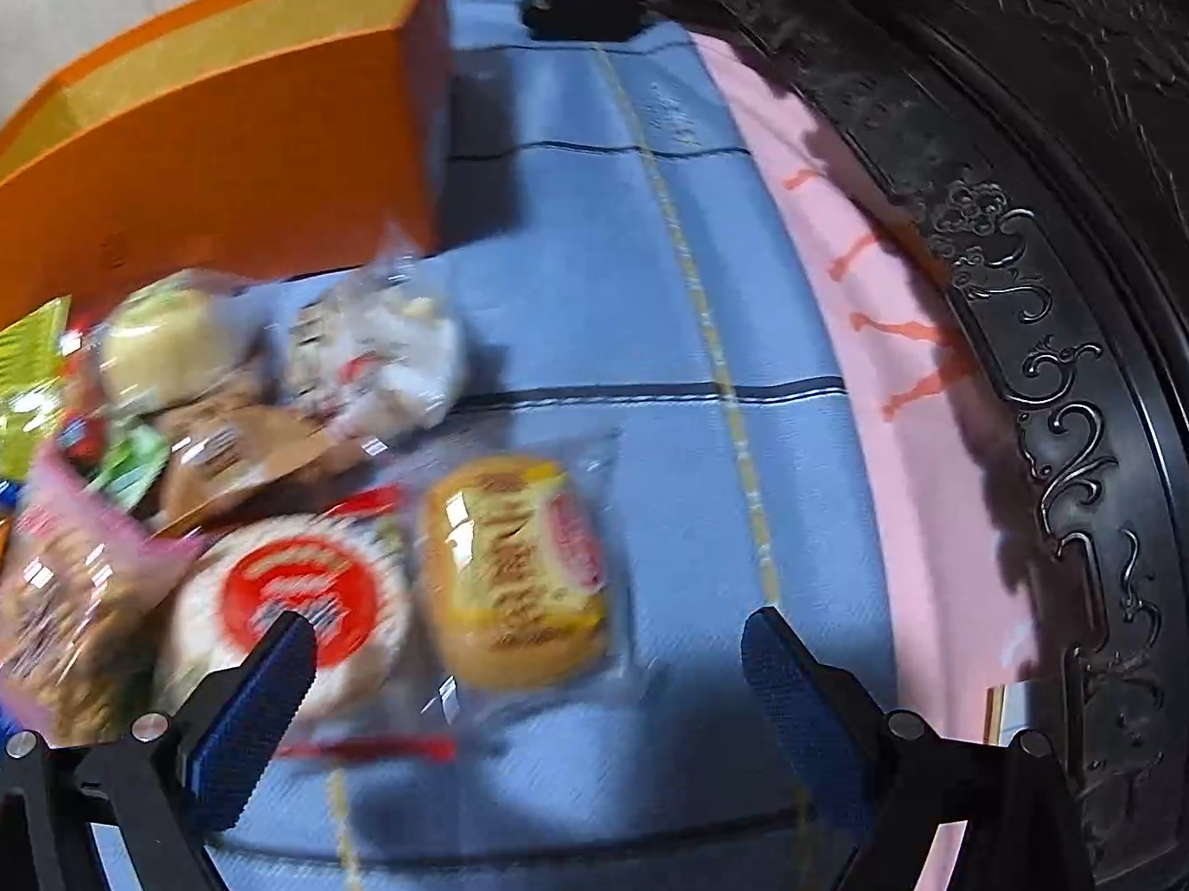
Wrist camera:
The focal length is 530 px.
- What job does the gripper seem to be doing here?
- Picking up packaged snacks
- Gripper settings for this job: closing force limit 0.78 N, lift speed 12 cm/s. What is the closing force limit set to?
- The closing force limit is set to 0.78 N.
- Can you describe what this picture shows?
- A gripper with two dark fingers is over a blue cloth with a pile of wrapped snacks on it, next to an orange box and a carved black edge.
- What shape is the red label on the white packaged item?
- The red label is round, like an oval.
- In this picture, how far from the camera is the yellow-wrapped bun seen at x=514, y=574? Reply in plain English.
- From the look of it, the yellow-wrapped bun seen at x=514, y=574 is 0.141 m from the camera.
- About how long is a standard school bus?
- Around 11 to 14 metres
